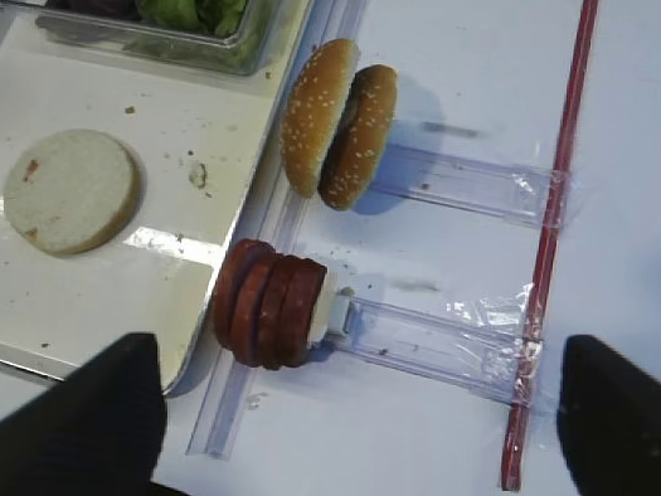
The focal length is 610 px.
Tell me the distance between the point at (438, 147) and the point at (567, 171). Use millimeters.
The distance is about 85 millimeters.
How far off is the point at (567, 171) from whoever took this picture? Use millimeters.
About 392 millimeters.
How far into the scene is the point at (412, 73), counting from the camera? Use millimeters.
430 millimeters, roughly.
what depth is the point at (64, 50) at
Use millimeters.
The point at (64, 50) sits about 481 millimeters away.
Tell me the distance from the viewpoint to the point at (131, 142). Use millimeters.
Close to 447 millimeters.
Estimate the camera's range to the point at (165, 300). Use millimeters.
Looks like 409 millimeters.
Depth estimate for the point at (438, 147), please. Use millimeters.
The point at (438, 147) sits about 411 millimeters away.
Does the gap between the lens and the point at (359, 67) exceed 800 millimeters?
no
